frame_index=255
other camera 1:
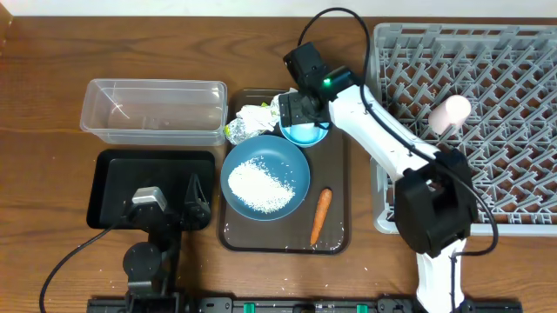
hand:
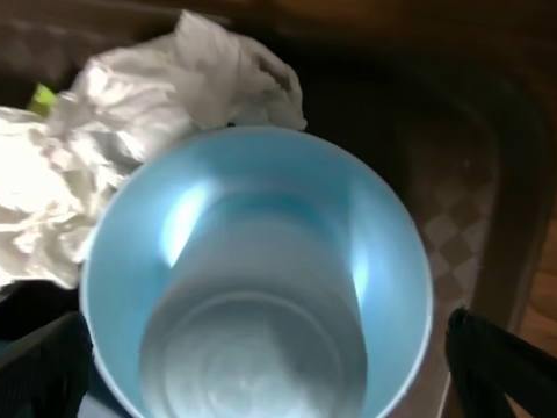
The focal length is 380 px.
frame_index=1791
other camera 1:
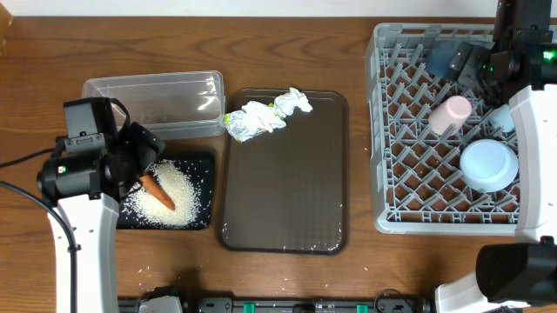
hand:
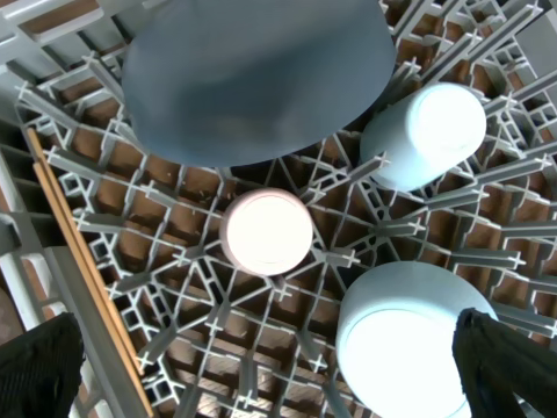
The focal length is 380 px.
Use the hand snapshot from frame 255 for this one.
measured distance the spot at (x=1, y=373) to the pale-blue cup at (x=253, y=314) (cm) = 4.8
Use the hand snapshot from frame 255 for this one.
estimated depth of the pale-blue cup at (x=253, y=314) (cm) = 8.5
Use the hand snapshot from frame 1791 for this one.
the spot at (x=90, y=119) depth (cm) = 34.6
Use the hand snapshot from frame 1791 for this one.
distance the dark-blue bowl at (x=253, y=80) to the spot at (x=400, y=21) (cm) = 21.6
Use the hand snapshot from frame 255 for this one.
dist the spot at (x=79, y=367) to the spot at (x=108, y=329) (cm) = 4.3
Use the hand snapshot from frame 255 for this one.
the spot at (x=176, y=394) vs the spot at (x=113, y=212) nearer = spot at (x=176, y=394)
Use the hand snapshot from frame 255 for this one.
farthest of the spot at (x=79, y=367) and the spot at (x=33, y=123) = spot at (x=33, y=123)
